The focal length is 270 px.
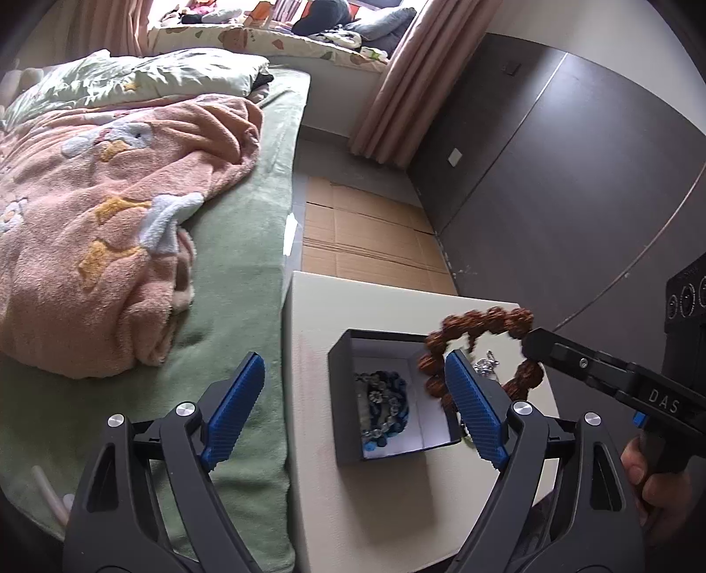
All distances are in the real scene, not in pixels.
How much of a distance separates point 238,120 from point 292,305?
378 mm

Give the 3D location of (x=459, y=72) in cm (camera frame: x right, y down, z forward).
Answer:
(64.6, -127.0, 118.1)

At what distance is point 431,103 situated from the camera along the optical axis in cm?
132.0

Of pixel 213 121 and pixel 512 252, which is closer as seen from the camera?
pixel 213 121

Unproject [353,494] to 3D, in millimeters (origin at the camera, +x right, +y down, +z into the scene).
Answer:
(1, 197, 195)

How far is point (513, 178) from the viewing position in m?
0.915

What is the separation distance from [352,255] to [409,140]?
39.04 inches

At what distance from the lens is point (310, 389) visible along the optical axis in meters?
0.251

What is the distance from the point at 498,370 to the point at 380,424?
0.233m

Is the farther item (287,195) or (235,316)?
(287,195)

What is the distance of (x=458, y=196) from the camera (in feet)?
4.125

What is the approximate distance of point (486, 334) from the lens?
0.398 meters

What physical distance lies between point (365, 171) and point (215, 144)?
4.376 ft

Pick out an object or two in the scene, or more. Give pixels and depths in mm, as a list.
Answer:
- green bed (238,282): 295 mm

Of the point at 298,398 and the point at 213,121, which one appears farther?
the point at 213,121

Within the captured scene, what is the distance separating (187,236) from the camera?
261 mm

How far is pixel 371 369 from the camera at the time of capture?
0.278m

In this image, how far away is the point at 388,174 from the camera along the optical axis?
1680 mm
